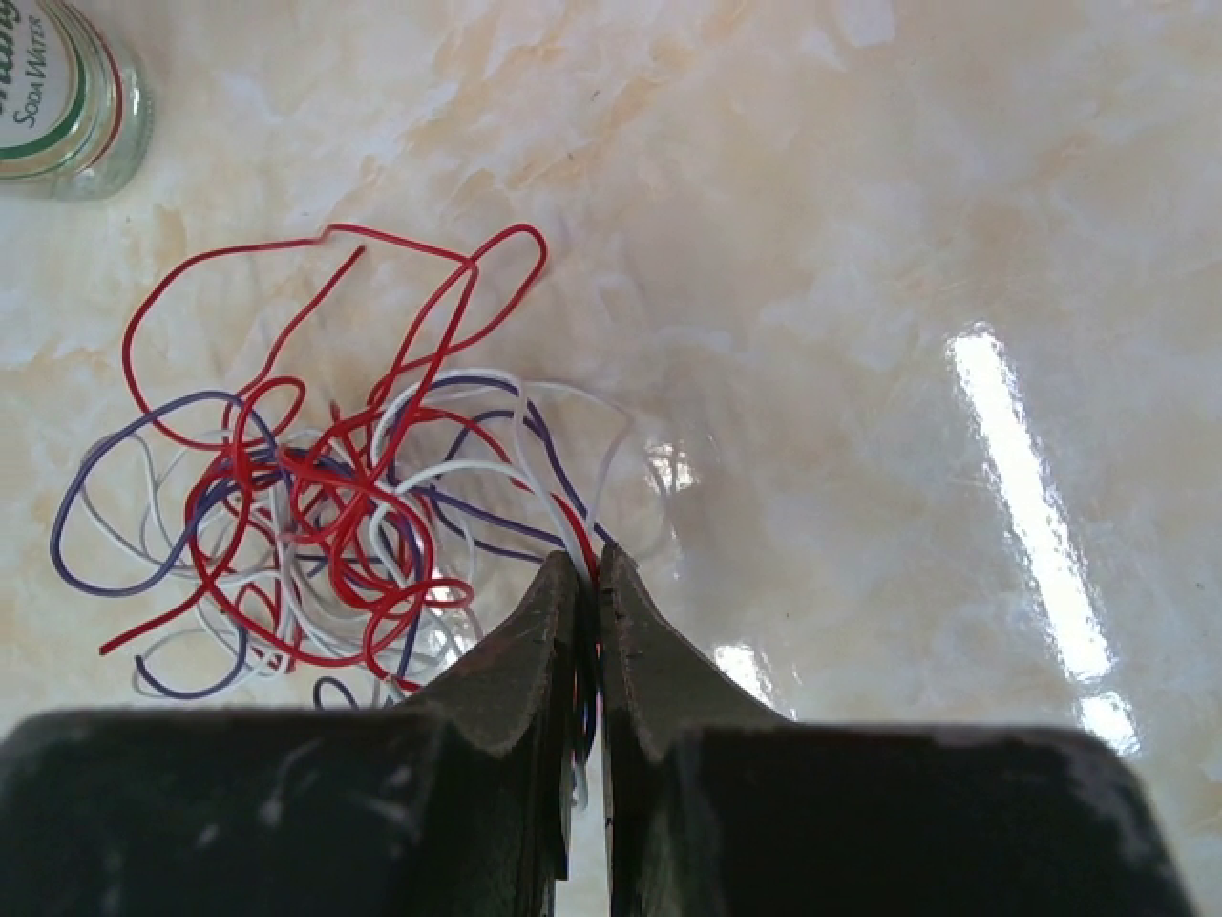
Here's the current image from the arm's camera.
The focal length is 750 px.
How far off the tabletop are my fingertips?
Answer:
2.3 inches
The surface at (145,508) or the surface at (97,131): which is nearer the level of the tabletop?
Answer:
The surface at (145,508)
